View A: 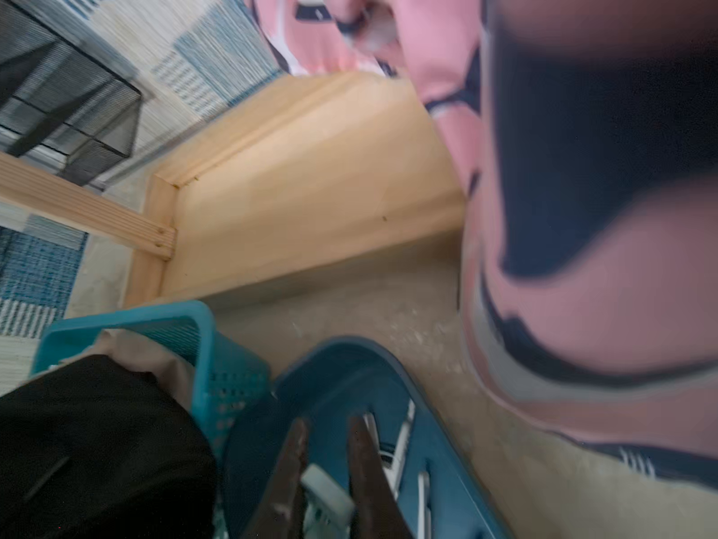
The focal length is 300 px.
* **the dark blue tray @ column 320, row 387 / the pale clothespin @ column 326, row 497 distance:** 18.1 cm
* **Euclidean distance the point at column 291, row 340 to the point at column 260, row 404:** 8.4 cm
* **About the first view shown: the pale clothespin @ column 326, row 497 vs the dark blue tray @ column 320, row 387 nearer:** the pale clothespin
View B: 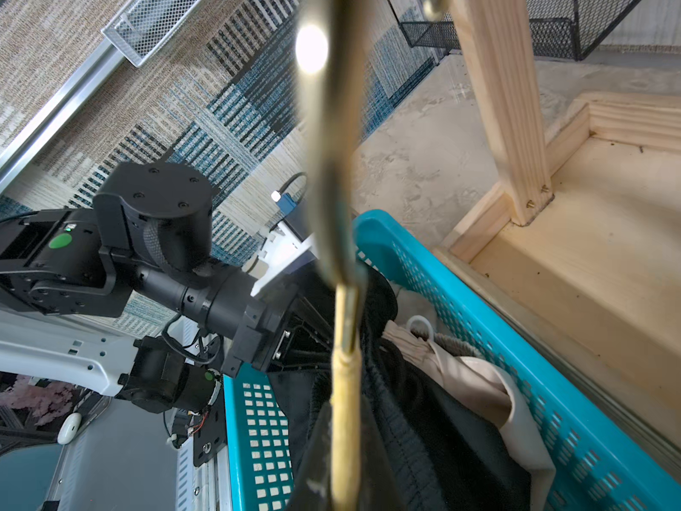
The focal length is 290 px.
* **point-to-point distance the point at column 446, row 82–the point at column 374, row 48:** 17.9 cm
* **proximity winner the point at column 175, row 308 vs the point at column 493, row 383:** the point at column 493, row 383
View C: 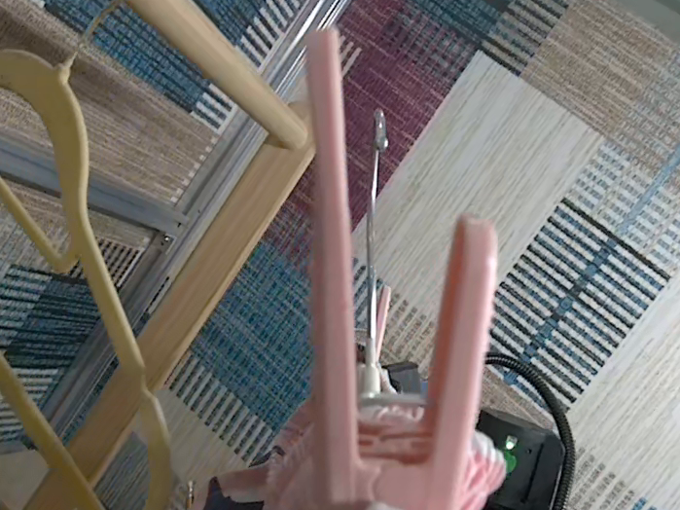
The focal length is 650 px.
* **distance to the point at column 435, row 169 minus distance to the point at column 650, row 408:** 11.3 cm
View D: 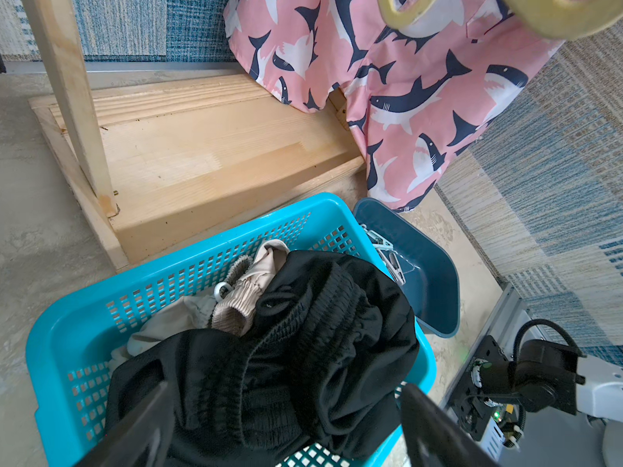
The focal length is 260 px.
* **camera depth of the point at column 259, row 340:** 21.5 cm
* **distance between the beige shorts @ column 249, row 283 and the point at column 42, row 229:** 23.7 cm
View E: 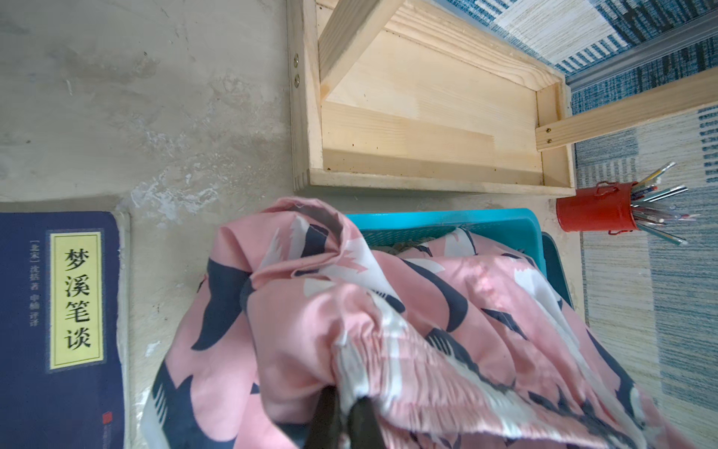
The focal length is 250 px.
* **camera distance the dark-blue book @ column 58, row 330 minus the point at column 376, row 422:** 11.9 cm
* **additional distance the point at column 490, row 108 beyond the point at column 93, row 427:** 23.8 cm
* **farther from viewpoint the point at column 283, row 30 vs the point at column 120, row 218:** the point at column 283, row 30
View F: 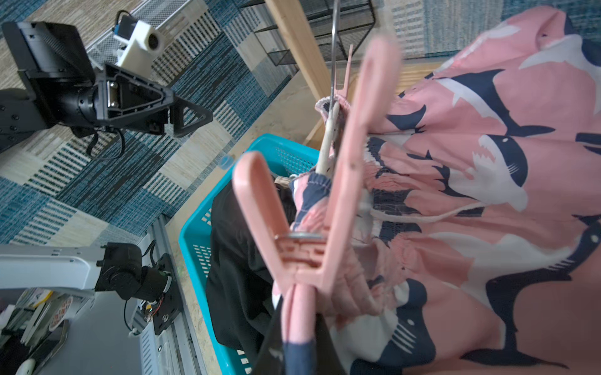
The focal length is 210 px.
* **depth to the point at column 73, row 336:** 61.0 cm
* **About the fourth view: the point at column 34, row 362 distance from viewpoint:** 16.0 cm
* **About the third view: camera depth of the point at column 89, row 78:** 72.2 cm
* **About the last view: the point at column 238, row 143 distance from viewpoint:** 74.9 cm
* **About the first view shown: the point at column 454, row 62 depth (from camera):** 17.9 cm
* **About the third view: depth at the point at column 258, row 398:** 83.5 cm
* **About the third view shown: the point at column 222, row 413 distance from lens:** 84.4 cm
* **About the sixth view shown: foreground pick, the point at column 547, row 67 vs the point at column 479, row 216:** the point at column 479, row 216
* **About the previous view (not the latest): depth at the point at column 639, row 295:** 53.0 cm
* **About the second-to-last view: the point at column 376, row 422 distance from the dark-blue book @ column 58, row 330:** 24.8 cm
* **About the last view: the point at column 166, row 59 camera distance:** 63.3 cm
